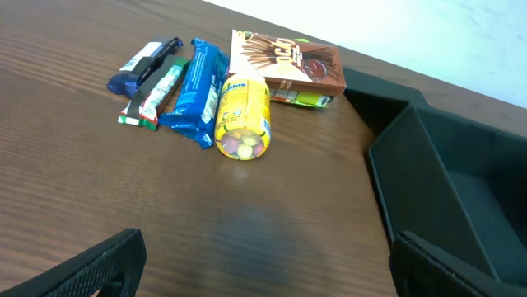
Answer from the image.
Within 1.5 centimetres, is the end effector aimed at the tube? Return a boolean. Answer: False
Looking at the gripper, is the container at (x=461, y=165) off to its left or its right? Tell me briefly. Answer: Right, that's it.
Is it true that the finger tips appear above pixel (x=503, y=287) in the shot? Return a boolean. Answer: True.
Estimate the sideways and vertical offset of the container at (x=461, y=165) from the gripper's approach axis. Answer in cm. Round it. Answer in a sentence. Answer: Go 27 centimetres to the right and 11 centimetres down.
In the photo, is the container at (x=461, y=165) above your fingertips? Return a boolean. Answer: True.
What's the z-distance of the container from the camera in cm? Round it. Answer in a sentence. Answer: I'd say 36 centimetres.
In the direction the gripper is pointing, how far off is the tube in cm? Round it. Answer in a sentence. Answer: It's 17 centimetres.
